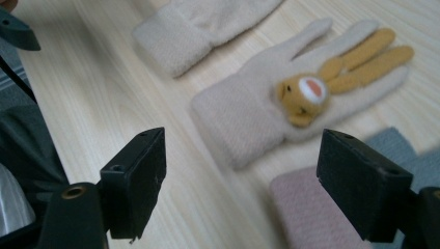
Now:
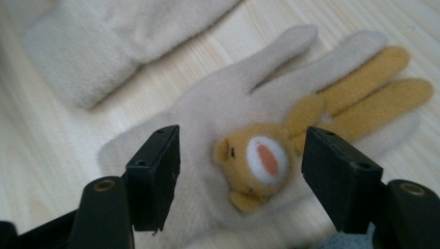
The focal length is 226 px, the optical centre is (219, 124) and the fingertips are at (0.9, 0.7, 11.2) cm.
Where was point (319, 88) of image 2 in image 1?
[337, 55]
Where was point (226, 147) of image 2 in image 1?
[283, 87]
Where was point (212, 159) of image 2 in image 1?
[272, 98]
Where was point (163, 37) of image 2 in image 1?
[228, 29]
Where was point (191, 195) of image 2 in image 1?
[262, 119]
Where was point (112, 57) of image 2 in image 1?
[197, 40]
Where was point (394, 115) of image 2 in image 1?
[391, 67]
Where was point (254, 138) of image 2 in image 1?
[302, 78]
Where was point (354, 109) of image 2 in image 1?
[363, 66]
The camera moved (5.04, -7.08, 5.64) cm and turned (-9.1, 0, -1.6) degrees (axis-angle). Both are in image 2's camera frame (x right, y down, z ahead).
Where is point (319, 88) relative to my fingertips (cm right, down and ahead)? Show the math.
Match in image 1: (337, 55)
Lens distortion: small
With the camera's turn undone = (337, 55) rotated by (9.1, 0, 1.6) degrees = (347, 17)
Parallax in y = 17 - 88 = -71 px
Pixels from centre = 17 - 124 = -107 px
Depth = (focal length * move down - pixels from centre * move ahead) / parallax = (226 * (-7.08) - (-107) * 5.64) / (-71) = (-1600.08 - (-603.48)) / (-71) = -996.6 / (-71) = 14.0 cm
Right of the camera = (x - centre x) * depth / focal length = (319 - 219) * 14.0 / 226 = 6.2 cm
Down from the camera = (y - centre y) * depth / focal length = (88 - 124) * 14.0 / 226 = -2.2 cm
From the fingertips = (right, down, depth) - fingertips = (6.2, -2.2, 14.0) - (0.9, 0.7, 11.2) = (5.3, -2.9, 2.8) cm
Would the fingertips close on that exact spot? no
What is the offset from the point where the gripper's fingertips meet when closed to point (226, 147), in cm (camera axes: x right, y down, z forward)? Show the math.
Match in image 1: (283, 87)
Lens distortion: small
With the camera's turn undone = (283, 87) rotated by (9.1, 0, 1.6) degrees = (287, 51)
Parallax in y = 51 - 147 = -96 px
Pixels from centre = 51 - 124 = -73 px
Depth = (focal length * move down - pixels from centre * move ahead) / parallax = (226 * (-7.08) - (-73) * 5.64) / (-96) = (-1600.08 - (-411.72)) / (-96) = -1188.36 / (-96) = 12.4 cm
Right of the camera = (x - centre x) * depth / focal length = (226 - 219) * 12.4 / 226 = 0.4 cm
Down from the camera = (y - centre y) * depth / focal length = (147 - 124) * 12.4 / 226 = 1.3 cm
From the fingertips = (right, down, depth) - fingertips = (0.4, 1.3, 12.4) - (0.9, 0.7, 11.2) = (-0.5, 0.6, 1.2) cm
Would the fingertips close on that exact spot? maybe
